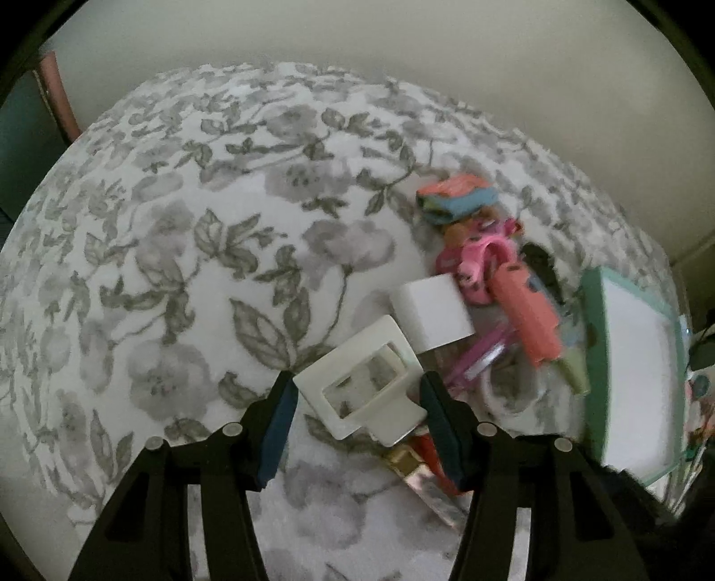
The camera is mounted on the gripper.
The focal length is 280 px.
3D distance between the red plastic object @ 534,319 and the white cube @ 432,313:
0.065 m
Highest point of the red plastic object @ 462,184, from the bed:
0.023 m
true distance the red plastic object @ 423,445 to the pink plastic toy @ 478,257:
0.117 m
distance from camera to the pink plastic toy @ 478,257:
0.156 m
